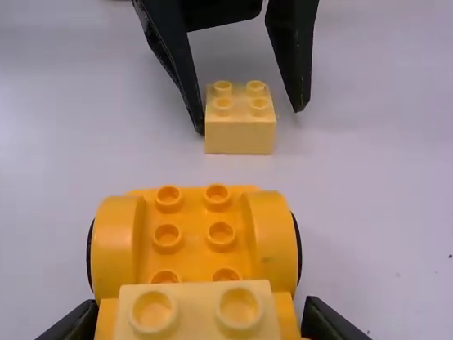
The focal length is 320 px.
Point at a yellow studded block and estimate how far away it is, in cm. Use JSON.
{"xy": [240, 118], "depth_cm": 14.5}
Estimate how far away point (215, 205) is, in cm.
9.5
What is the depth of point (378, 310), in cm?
10.1
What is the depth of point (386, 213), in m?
0.13
